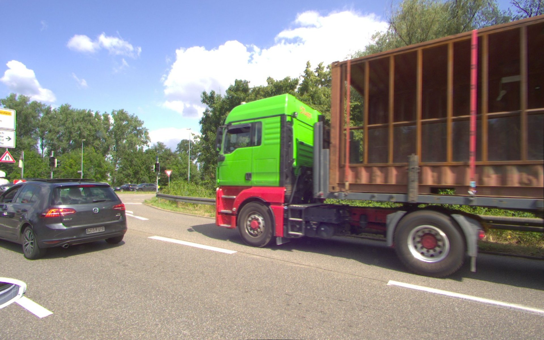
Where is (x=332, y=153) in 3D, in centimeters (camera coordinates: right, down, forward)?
(122, -42, 562)

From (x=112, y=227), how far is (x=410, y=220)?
599 cm

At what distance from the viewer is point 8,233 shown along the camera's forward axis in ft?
18.8

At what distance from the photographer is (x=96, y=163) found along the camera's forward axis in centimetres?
7832

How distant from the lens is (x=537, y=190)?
3.96 meters

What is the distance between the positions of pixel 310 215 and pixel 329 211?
0.45m

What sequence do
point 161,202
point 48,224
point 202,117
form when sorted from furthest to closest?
1. point 202,117
2. point 161,202
3. point 48,224

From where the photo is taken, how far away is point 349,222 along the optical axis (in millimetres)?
6366

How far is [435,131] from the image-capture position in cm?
675

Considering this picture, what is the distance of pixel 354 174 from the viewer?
5407mm

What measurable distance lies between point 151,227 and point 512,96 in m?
10.2

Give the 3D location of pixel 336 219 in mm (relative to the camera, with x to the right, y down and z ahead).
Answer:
(1310, 868, 5675)

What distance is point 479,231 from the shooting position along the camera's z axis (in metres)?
4.27

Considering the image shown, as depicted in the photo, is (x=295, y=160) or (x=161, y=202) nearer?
(x=295, y=160)

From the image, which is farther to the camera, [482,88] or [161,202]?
[161,202]

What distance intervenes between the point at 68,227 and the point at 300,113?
516 centimetres

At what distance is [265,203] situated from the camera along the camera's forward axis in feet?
21.3

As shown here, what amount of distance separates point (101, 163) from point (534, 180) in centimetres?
9030

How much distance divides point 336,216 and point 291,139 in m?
1.91

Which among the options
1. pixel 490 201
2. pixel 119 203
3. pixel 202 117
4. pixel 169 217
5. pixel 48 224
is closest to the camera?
pixel 490 201

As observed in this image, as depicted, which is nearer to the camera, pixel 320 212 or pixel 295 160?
pixel 320 212

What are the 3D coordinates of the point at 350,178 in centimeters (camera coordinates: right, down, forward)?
(154, 7, 544)

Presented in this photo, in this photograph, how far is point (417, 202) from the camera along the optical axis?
4.70m
